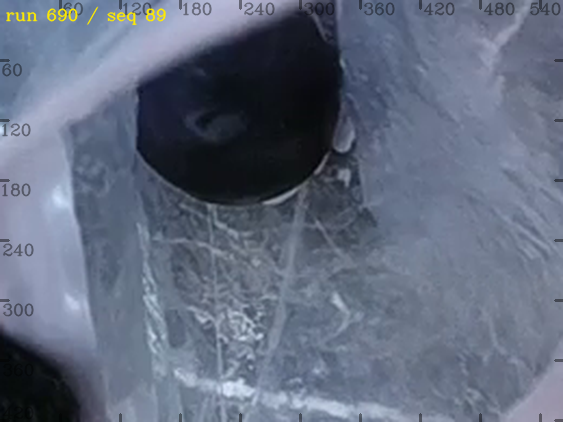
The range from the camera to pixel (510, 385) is 240 mm.
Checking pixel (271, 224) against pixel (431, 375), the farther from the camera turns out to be pixel (271, 224).
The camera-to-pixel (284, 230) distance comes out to 294 mm.
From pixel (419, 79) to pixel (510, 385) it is 118 mm.
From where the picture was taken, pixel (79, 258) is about 84 mm away.
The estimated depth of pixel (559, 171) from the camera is 246 mm.
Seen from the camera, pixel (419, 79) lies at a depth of 277 mm.
